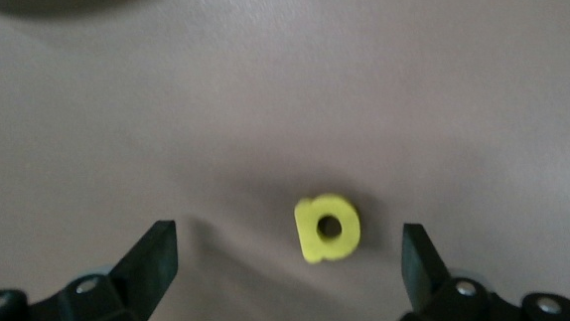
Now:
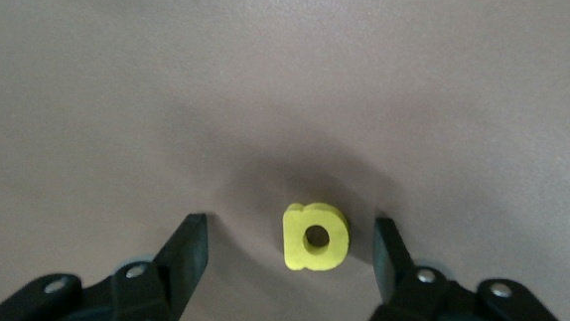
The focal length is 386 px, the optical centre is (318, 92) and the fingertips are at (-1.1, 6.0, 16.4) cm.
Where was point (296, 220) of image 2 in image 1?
[307, 212]
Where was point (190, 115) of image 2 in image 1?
[189, 137]
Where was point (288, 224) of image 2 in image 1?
[300, 217]
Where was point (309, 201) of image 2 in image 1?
[318, 193]
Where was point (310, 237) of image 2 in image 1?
[324, 228]
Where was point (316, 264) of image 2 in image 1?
[332, 253]
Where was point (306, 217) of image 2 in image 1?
[316, 207]
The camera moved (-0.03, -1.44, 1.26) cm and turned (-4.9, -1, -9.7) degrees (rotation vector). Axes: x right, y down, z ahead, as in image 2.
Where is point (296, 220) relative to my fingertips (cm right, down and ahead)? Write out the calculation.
In image 1: (307, 212)
Lens distortion: small
Without the rotation = (307, 212) rotated by (4.9, 1, 9.7) degrees = (297, 174)
Disparity in y = 174 - 220 = -46 px
Pixels from centre = 174 - 92 = 82 px
Depth = (focal length × move down - pixels from centre × move ahead) / disparity = (386 × (-1.44) - 82 × 1.26) / (-46) = (-555.84 - 103.32) / (-46) = -659.16 / (-46) = 14.3 cm
Right of the camera = (x - centre x) × depth / focal length = (296 - 318) × 14.3 / 386 = -0.8 cm
Down from the camera = (y - centre y) × depth / focal length = (220 - 92) × 14.3 / 386 = 4.7 cm
Offset = (right, down, depth) - fingertips = (-0.8, 4.7, 14.3) - (-1.1, 6.0, 16.4) = (0.3, -1.3, -2.1) cm
Between the fingers? maybe
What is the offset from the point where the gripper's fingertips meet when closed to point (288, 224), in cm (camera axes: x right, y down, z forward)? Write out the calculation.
In image 1: (300, 217)
Lens distortion: small
Without the rotation = (300, 217) rotated by (4.9, 1, 9.7) degrees = (290, 177)
Disparity in y = 177 - 224 = -47 px
Pixels from centre = 177 - 92 = 85 px
Depth = (focal length × move down - pixels from centre × move ahead) / disparity = (386 × (-1.44) - 85 × 1.26) / (-47) = (-555.84 - 107.1) / (-47) = -662.94 / (-47) = 14.1 cm
Right of the camera = (x - centre x) × depth / focal length = (288 - 318) × 14.1 / 386 = -1.1 cm
Down from the camera = (y - centre y) × depth / focal length = (224 - 92) × 14.1 / 386 = 4.8 cm
Offset = (right, down, depth) - fingertips = (-1.1, 4.8, 14.1) - (-1.1, 6.0, 16.4) = (0.0, -1.2, -2.3) cm
Between the fingers? maybe
